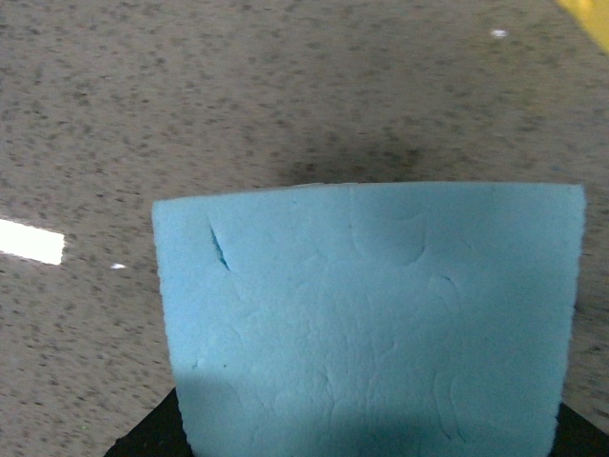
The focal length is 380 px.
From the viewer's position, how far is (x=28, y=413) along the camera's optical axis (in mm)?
158

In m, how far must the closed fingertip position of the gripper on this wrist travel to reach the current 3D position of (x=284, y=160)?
0.06

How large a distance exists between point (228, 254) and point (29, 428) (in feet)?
0.53

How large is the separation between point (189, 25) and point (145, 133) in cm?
4.4

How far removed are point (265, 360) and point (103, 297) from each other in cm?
11.6

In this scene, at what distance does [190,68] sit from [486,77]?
0.347 ft

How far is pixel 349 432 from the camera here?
0.06 m

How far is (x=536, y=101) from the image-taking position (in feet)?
0.42

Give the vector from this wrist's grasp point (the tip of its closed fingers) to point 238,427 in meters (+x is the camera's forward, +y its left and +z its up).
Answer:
(-0.038, 0.019, -0.010)

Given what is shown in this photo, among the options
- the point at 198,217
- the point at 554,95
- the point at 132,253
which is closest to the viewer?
the point at 198,217

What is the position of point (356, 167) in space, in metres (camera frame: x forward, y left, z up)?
(0.135, -0.018, 0.024)

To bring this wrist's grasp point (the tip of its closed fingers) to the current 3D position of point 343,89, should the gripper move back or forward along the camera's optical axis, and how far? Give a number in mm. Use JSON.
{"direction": "forward", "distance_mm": 34}

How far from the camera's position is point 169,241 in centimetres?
6.4

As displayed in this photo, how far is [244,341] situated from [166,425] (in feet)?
0.06

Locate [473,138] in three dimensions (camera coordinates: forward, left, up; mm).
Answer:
(130, -58, 33)

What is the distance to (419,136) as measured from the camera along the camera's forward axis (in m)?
0.13

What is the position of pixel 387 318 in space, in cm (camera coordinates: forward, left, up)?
(5.8, -1.3, -1.3)

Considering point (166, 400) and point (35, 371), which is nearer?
point (166, 400)

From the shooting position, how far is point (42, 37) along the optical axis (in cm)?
14.7

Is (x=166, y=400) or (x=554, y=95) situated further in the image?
(x=554, y=95)

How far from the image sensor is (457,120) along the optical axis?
5.13 inches

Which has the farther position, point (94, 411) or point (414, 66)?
point (94, 411)

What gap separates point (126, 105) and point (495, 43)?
13.5cm

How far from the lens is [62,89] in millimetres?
147

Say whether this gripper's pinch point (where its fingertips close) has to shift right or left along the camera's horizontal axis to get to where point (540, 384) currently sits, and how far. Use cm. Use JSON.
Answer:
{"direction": "right", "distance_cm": 2.7}

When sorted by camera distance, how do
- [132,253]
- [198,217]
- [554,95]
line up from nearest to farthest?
[198,217] → [554,95] → [132,253]

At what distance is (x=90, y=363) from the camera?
15.3 cm
